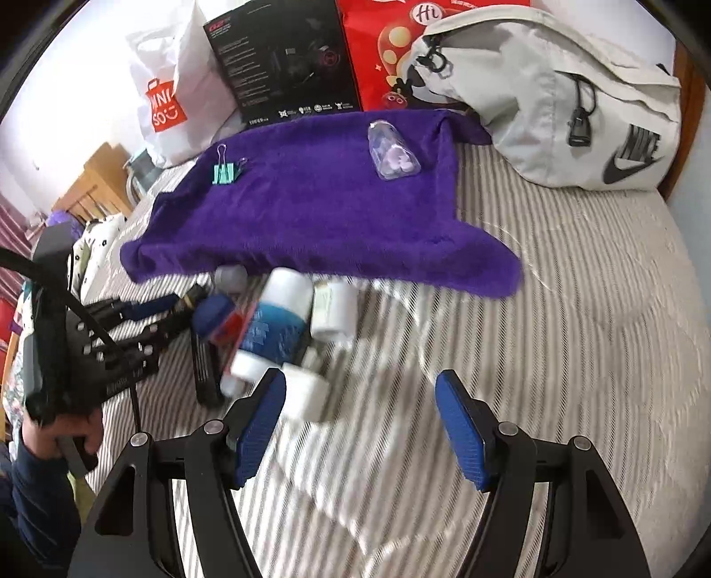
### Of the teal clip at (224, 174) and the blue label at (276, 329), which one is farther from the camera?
The teal clip.

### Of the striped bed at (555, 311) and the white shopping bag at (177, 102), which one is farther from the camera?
The white shopping bag.

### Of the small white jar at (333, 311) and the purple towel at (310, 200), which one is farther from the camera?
The purple towel.

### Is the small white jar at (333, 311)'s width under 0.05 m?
Yes.

